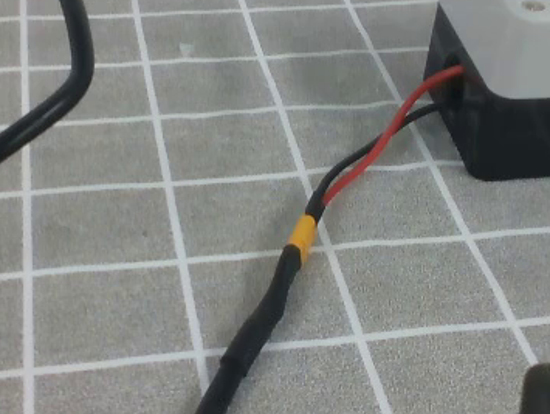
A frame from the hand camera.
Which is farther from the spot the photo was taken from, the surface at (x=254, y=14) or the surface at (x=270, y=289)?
The surface at (x=254, y=14), I'd say.
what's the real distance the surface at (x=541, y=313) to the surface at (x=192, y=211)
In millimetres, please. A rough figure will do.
That's roughly 118 millimetres.
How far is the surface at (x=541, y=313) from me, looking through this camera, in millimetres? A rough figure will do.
Close to 296 millimetres.
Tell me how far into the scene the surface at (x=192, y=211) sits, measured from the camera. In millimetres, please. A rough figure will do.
The camera is 321 millimetres from the surface at (x=192, y=211).
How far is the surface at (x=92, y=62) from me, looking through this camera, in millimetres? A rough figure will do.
I'd estimate 290 millimetres.
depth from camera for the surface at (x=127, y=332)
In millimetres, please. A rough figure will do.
Looks like 278 millimetres.
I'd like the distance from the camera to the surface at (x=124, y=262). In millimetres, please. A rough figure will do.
300 millimetres from the camera.
